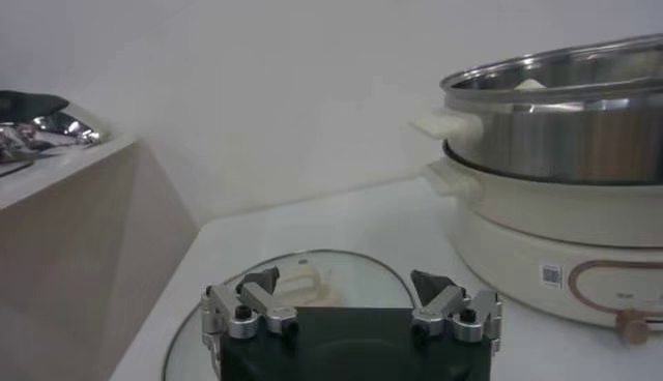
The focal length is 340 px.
In this photo, of point (x=214, y=167) and the cover @ (x=312, y=285), the more distant one is point (x=214, y=167).
Compared with point (x=136, y=142), point (x=143, y=264) is farther from the lens by 10.4cm.
In the comparison between point (x=171, y=264) and point (x=75, y=24), the closer to the camera is point (x=75, y=24).
In this photo, of point (x=314, y=141) and point (x=498, y=152), the one closer to the camera is point (x=498, y=152).
A string stretched from the cover @ (x=312, y=285) to point (x=314, y=141) would measure 36.2cm.
The estimated distance from point (x=75, y=24) to point (x=143, y=264) is 48.4cm.
